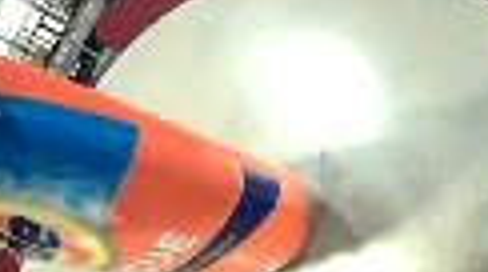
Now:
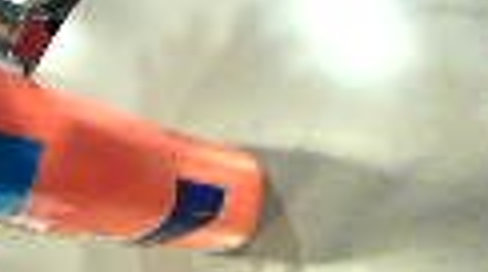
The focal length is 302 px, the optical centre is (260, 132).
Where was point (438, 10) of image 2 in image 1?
[394, 15]
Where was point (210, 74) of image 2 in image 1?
[224, 129]
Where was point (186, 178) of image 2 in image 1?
[247, 167]
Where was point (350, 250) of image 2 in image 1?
[397, 214]
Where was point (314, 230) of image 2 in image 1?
[362, 212]
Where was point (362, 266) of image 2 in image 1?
[413, 222]
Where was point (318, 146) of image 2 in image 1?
[340, 147]
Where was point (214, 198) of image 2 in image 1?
[271, 188]
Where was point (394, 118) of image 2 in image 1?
[391, 100]
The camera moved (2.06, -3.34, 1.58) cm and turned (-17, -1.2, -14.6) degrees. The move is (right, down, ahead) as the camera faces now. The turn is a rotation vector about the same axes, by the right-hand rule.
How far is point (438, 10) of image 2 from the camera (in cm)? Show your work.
In image 1: (394, 15)
Lens distortion: too large to triangulate
Estimated depth ≈ 11.8 cm
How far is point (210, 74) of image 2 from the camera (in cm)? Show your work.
In image 1: (224, 129)
Lens distortion: small
Without the rotation = (224, 129) rotated by (17, 1.2, 14.6) degrees = (242, 29)
Parallax in y = 29 - 74 = -45 px
Pixels from centre = 29 - 132 = -103 px
Depth = (focal length * move down - pixels from centre * move ahead) / parallax = (302 * (-3.34) - (-103) * 1.58) / (-45) = (-1008.68 - (-162.74)) / (-45) = -845.94 / (-45) = 18.8 cm
